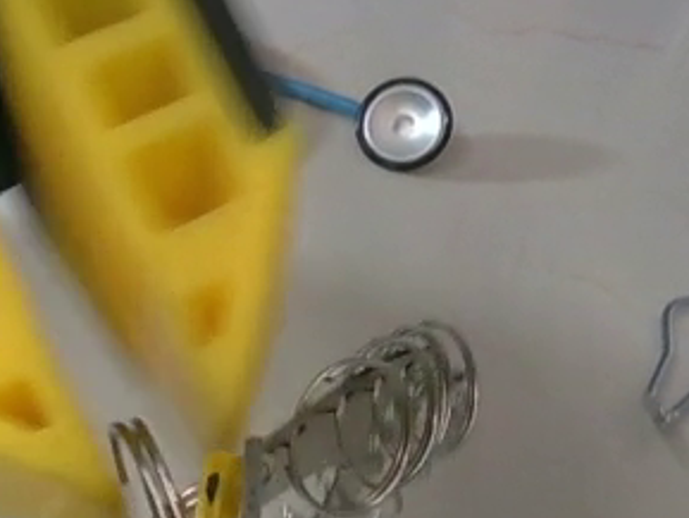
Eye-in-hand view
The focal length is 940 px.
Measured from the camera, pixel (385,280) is 42 cm away.
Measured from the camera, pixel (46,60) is 10 cm away.
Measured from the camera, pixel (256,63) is 11 cm away.
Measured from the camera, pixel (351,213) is 44 cm away.
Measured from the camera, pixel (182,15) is 11 cm away.
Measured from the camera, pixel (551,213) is 46 cm away.
